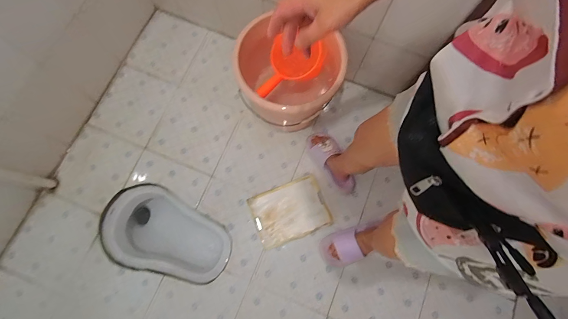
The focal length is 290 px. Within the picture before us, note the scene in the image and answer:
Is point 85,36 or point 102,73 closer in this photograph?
point 85,36

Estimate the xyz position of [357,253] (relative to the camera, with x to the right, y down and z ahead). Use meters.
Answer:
(0.270, 0.345, 1.055)

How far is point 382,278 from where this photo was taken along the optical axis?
107.1cm

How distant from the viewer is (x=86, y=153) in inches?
44.92

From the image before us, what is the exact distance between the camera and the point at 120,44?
1212 mm

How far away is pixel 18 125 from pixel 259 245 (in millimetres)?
907

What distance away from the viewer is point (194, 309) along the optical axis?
104.9 centimetres

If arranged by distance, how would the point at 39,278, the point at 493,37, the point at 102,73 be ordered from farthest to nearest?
the point at 102,73
the point at 39,278
the point at 493,37

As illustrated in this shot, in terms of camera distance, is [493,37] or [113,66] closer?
[493,37]

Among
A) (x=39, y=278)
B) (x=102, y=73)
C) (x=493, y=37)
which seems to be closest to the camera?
(x=493, y=37)

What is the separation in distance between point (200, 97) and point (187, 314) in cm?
84.6

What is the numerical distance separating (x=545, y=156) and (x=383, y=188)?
972 mm

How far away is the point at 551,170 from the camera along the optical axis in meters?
0.176

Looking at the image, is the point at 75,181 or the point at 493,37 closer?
the point at 493,37

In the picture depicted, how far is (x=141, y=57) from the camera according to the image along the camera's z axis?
1245 mm

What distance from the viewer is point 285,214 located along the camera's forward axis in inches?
44.30

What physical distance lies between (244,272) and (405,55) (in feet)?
3.188

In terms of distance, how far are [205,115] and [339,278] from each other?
0.835m

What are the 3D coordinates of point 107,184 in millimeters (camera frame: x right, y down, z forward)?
(-689, 99, 1123)

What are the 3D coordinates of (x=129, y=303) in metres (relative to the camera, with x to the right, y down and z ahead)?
(-0.558, 0.522, 1.041)

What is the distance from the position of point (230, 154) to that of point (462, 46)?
978 millimetres

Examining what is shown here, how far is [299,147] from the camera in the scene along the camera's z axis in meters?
1.179

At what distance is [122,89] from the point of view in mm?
1217
